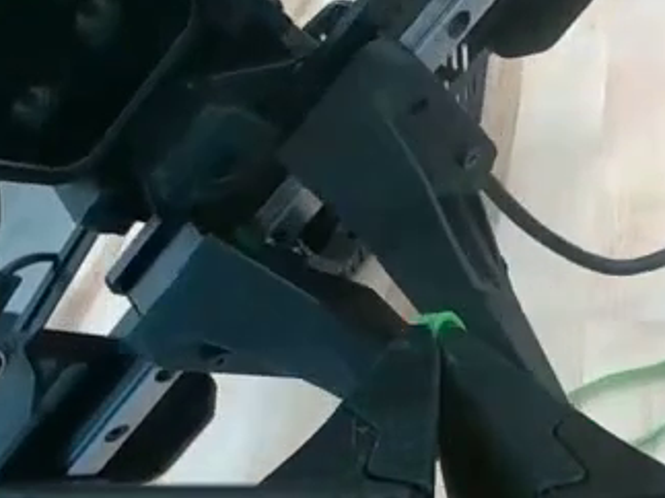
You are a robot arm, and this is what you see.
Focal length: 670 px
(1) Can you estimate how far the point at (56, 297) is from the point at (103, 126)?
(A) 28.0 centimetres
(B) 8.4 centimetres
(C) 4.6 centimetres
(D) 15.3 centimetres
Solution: (A) 28.0 centimetres
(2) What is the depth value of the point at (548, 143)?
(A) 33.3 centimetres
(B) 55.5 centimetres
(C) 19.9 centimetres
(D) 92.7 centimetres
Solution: (A) 33.3 centimetres
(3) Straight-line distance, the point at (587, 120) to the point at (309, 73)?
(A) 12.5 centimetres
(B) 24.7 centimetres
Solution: (B) 24.7 centimetres
